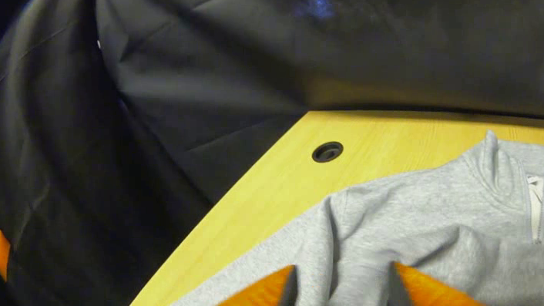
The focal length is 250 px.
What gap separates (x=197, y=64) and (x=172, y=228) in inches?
23.92

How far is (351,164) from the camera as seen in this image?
35.3cm

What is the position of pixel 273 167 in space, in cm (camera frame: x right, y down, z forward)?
(0.2, 2.9, 44.1)

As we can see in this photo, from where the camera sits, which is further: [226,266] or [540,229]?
[226,266]

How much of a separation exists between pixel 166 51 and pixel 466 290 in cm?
65.2

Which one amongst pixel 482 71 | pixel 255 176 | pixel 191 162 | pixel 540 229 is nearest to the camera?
pixel 540 229

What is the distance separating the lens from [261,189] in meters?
0.406

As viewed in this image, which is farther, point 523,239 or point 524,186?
point 524,186

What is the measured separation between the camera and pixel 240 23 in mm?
380

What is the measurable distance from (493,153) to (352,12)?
28.5 centimetres

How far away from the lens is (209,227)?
0.384 m

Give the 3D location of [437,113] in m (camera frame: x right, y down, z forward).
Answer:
(0.272, -0.081, 0.343)

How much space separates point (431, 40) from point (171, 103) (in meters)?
0.546

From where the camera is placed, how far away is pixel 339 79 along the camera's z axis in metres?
0.383

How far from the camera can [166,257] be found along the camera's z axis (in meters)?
0.742

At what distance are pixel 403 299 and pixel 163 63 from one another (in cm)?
60.1

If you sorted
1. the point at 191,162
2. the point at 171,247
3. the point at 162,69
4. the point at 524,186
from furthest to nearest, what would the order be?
the point at 171,247 > the point at 191,162 > the point at 162,69 > the point at 524,186

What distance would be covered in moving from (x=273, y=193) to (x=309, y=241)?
0.146m

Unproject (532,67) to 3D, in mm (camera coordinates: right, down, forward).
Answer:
(318, -139, 162)

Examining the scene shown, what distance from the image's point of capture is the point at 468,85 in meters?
0.255

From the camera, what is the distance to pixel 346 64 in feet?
1.144

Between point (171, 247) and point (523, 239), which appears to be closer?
point (523, 239)

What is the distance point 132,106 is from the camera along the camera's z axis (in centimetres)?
59.4
